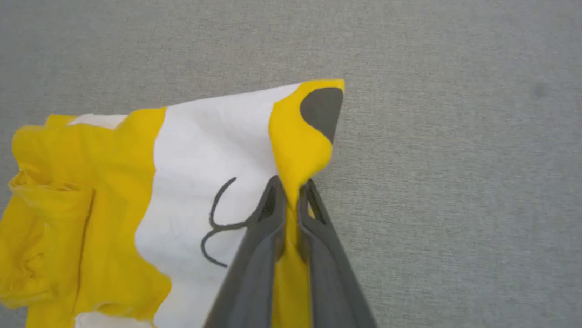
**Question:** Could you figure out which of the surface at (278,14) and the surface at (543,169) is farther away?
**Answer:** The surface at (278,14).

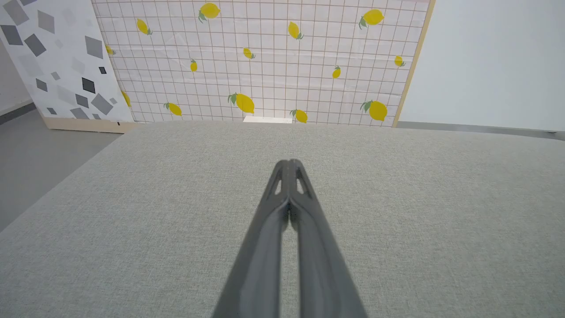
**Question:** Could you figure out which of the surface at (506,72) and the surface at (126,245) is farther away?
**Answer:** The surface at (506,72).

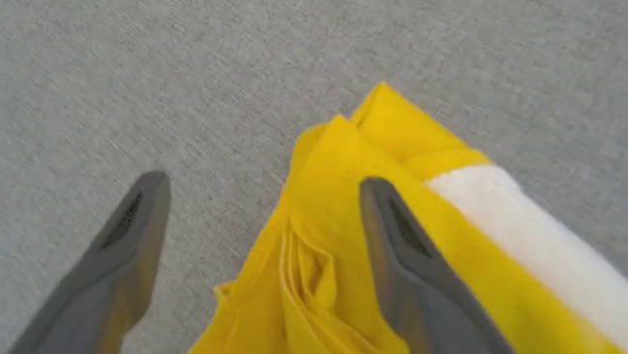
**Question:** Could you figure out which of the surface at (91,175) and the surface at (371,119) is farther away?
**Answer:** The surface at (91,175).

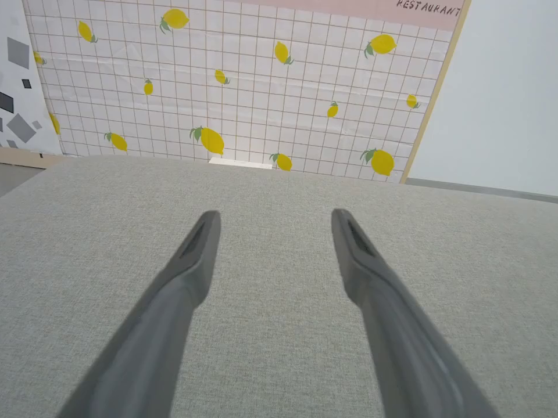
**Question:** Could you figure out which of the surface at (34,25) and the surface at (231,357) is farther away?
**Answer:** The surface at (34,25).

